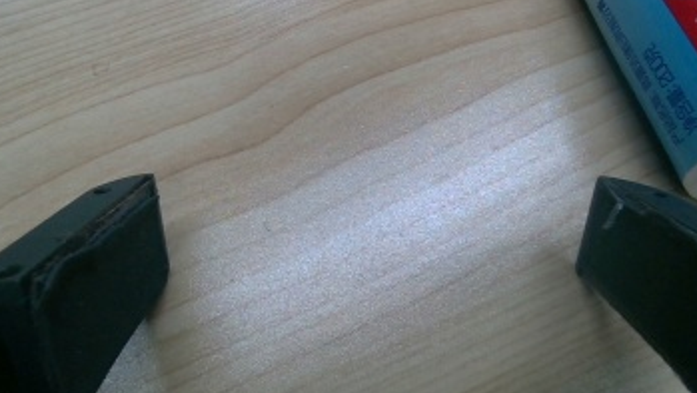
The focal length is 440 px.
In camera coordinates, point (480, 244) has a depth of 102 mm.
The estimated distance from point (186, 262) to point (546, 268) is 82 mm.
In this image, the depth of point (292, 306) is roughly 95 mm.
